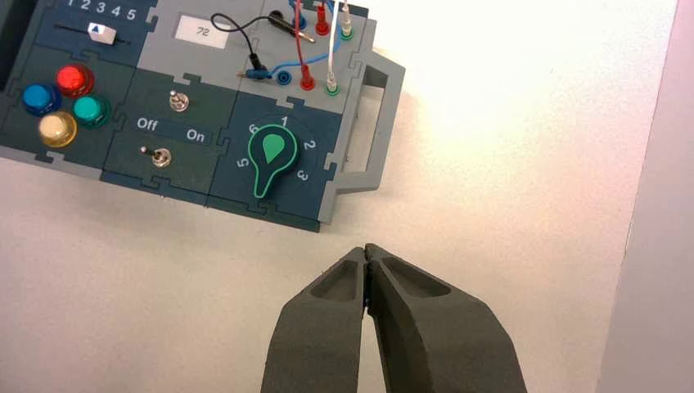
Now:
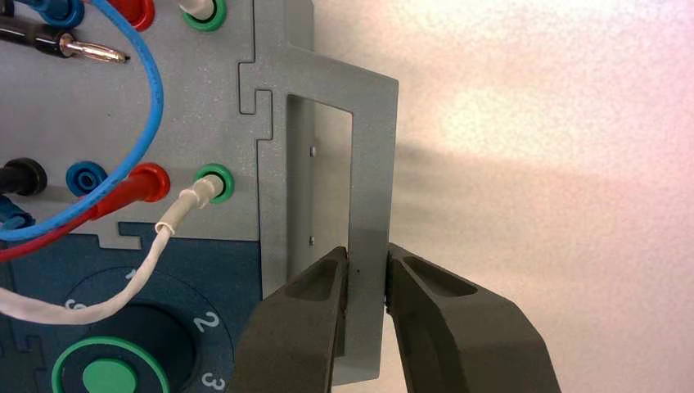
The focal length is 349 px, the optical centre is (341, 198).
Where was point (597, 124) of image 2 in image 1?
[488, 125]
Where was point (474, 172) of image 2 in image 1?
[431, 141]
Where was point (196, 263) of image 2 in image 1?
[315, 118]
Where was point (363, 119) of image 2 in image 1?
[388, 72]
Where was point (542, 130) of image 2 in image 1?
[463, 125]
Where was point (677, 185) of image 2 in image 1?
[529, 158]
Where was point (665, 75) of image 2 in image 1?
[515, 108]
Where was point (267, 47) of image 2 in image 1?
[359, 45]
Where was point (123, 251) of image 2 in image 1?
[284, 108]
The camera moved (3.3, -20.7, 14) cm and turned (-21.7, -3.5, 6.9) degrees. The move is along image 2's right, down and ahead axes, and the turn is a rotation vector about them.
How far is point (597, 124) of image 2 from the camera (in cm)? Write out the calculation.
Same point in image 1: (488, 125)
Lens distortion: small
Corrected for the turn = (488, 125) rotated by (21.7, 3.5, -6.9) degrees = (524, -63)
Shift in y = -63 - 124 = -187 px
Pixels from centre = -63 - 198 = -261 px
Depth = (focal length * move down - pixels from centre * move ahead) / shift = (349 * (-20.7) - (-261) * 14) / (-187) = (-7224.3 - (-3654)) / (-187) = -3570.3 / (-187) = 19.1 cm
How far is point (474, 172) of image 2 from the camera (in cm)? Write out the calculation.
Same point in image 1: (431, 141)
Lens distortion: small
Corrected for the turn = (431, 141) rotated by (21.7, 3.5, -6.9) degrees = (453, -29)
Shift in y = -29 - 172 = -201 px
Pixels from centre = -29 - 198 = -227 px
Depth = (focal length * move down - pixels from centre * move ahead) / shift = (349 * (-20.7) - (-227) * 14) / (-201) = (-7224.3 - (-3178)) / (-201) = -4046.3 / (-201) = 20.1 cm
